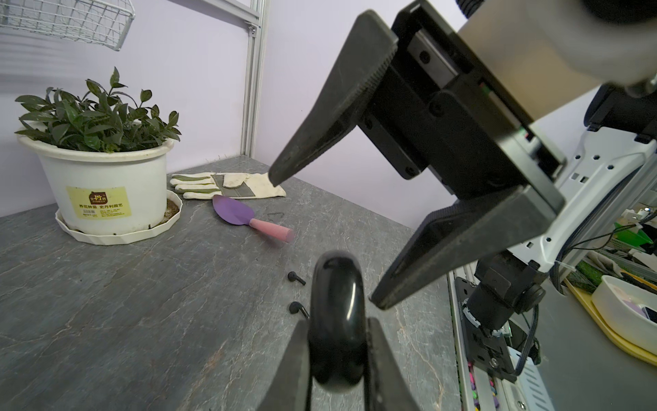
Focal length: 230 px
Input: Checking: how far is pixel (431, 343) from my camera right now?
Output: Approx. 14.3in.
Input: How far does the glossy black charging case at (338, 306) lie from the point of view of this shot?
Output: Approx. 3.1in.
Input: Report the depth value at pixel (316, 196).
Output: Approx. 27.0in.
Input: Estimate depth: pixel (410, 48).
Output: Approx. 4.4in.
